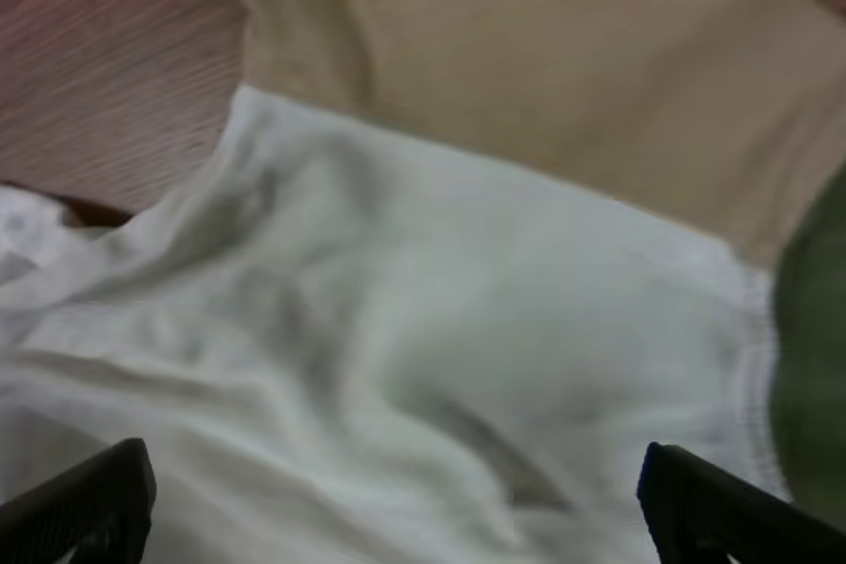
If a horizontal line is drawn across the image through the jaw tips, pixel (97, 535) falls below it.
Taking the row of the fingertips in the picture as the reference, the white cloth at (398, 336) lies above it.
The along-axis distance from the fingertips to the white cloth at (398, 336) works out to 4.4 cm.
